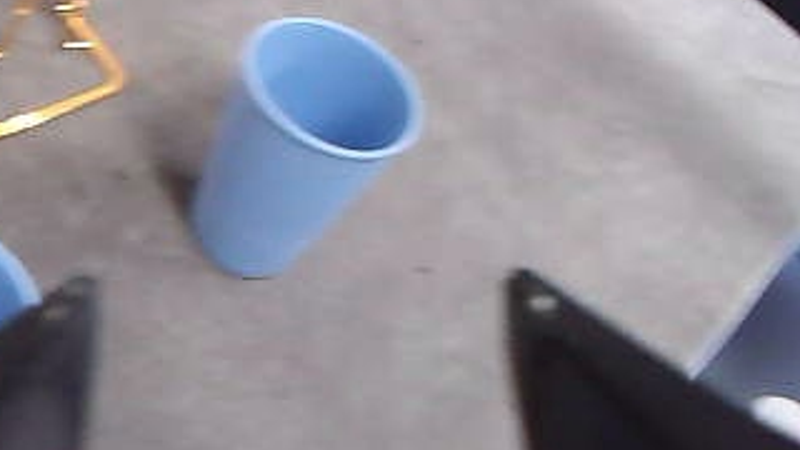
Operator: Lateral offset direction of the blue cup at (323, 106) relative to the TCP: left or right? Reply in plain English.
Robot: The blue cup at (323, 106)? right.
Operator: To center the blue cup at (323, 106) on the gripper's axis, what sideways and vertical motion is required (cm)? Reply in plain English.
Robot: The gripper should go 1.1 centimeters right and 12.4 centimeters down.
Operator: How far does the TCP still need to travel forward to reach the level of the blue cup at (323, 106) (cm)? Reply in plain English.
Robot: It's 37.7 centimeters.
